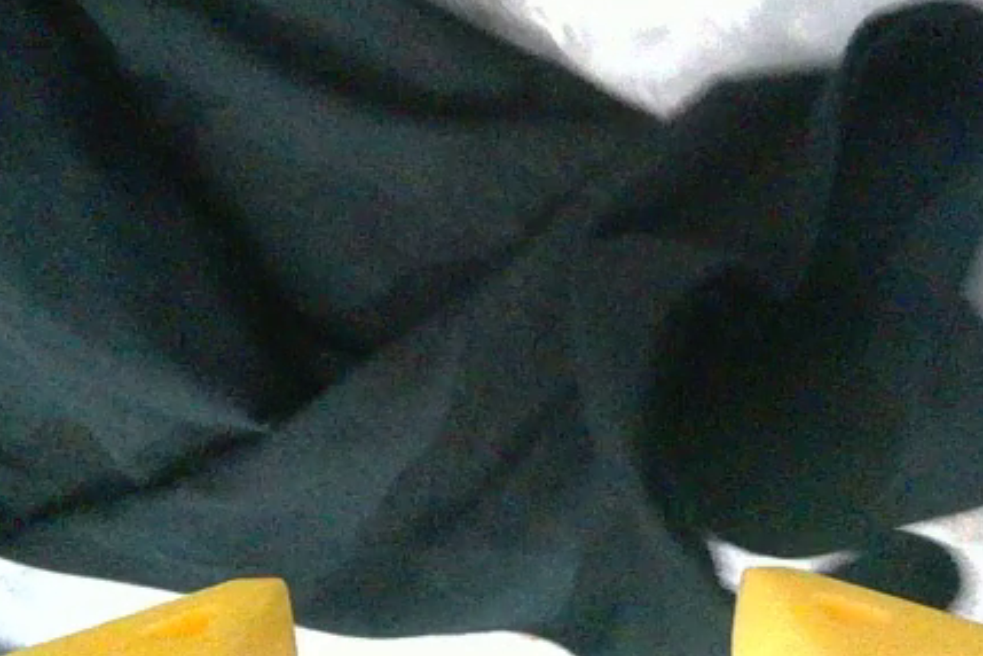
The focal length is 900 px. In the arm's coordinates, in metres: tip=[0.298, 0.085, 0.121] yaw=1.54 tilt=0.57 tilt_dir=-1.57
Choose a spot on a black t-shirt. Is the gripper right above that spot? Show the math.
Black t-shirt: pixel (342, 253)
Where the gripper would land: (787, 270)
Offset right in the picture ≈ -0.119 m
Offset up in the picture ≈ -0.028 m
Picture right, in the arm's axes = (cos(yaw), sin(yaw)) = (cos(1.54), sin(1.54)) = (0.031, 1.000)
Picture up, in the arm's axes = (-sin(yaw), cos(yaw)) = (-1.000, 0.031)
Move = offset right × picture right + offset up × picture up = -0.119 × (0.031, 1.000) + (-0.028) × (-1.000, 0.031) = (0.024, -0.120) m
New position = tip + move = (0.298, 0.085) + (0.024, -0.120) = (0.322, -0.035) m
Length of the move = √(0.024² + (-0.120)²) = 0.122 m
Lined up (within 0.02 m)? 0.122 ≥ 0.02, so no
